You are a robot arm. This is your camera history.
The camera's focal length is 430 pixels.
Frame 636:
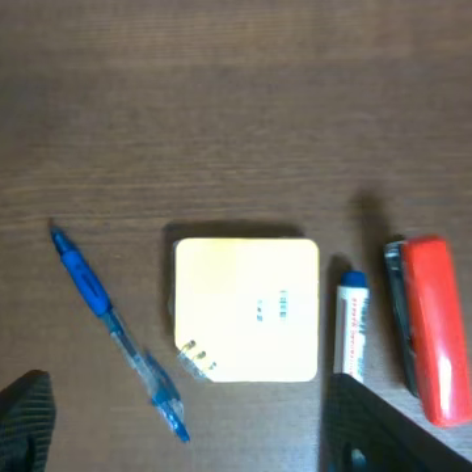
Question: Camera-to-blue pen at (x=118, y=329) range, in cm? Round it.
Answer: 25 centimetres

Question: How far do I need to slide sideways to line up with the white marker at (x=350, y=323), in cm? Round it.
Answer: right by 9 centimetres

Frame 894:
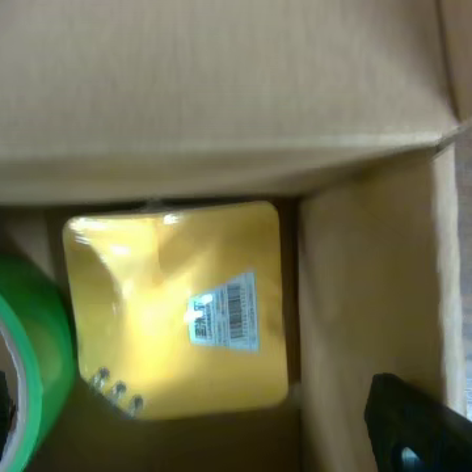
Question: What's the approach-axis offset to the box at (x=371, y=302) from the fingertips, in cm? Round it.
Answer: 2 centimetres

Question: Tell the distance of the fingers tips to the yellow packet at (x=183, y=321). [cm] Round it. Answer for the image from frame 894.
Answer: 6 centimetres

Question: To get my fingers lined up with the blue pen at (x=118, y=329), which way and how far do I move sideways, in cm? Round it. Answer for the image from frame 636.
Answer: left by 4 centimetres

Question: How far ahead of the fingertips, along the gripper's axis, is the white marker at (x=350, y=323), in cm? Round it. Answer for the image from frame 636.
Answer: 13 centimetres

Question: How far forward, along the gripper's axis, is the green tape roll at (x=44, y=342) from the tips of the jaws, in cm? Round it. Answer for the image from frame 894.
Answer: 4 centimetres

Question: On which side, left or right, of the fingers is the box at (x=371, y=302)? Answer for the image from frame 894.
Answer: right

